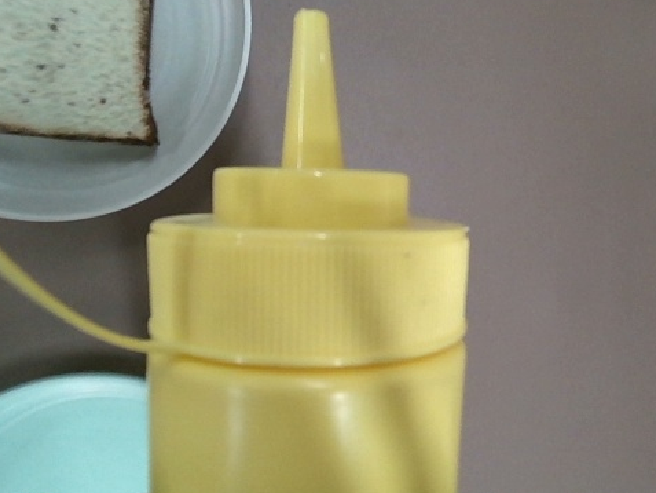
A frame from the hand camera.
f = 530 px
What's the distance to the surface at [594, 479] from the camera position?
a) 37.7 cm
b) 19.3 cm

a

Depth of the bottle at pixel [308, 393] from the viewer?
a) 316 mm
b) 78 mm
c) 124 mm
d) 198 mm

b

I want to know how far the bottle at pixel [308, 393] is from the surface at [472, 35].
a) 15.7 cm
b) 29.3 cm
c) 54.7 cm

b

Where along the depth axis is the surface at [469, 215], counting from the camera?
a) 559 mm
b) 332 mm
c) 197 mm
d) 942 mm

b

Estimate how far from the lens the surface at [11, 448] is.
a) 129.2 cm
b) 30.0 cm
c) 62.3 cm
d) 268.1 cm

b

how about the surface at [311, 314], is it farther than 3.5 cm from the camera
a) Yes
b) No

a

